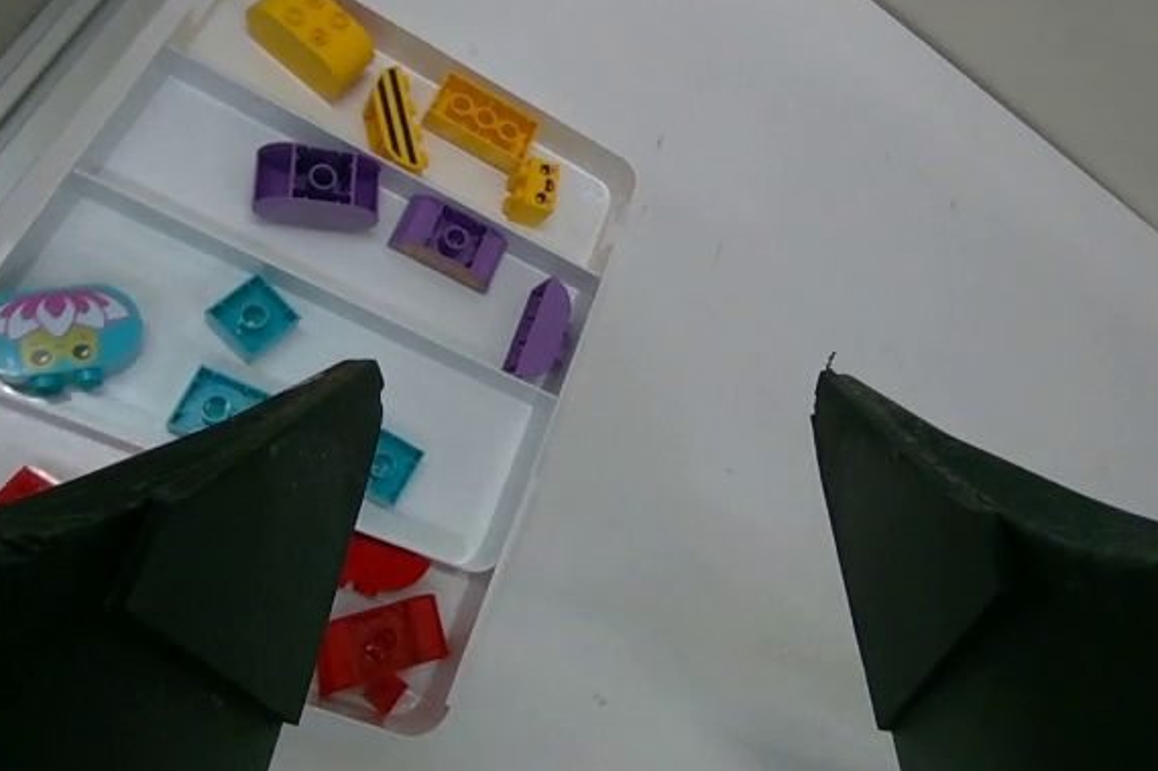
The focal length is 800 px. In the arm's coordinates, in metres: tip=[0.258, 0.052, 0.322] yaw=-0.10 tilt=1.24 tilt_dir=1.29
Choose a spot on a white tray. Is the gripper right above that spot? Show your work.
White tray: at (133, 206)
Spot straight below the gripper: (334, 485)
Gap right in the picture ≈ -0.111 m
Gap up in the picture ≈ 0.126 m
Picture right, in the arm's axes = (cos(yaw), sin(yaw)) = (cos(-0.10), sin(-0.10)) = (0.995, -0.100)
Picture up, in the arm's axes = (-sin(yaw), cos(yaw)) = (0.100, 0.995)
Move = gap right × picture right + gap up × picture up = -0.111 × (0.995, -0.100) + 0.126 × (0.100, 0.995) = (-0.098, 0.136) m
New position = tip + move = (0.258, 0.052) + (-0.098, 0.136) = (0.160, 0.188) m
Length of the move = √((-0.098)² + 0.136²) = 0.168 m
Lined up (within 0.02 m)? 0.168 ≥ 0.02, so no
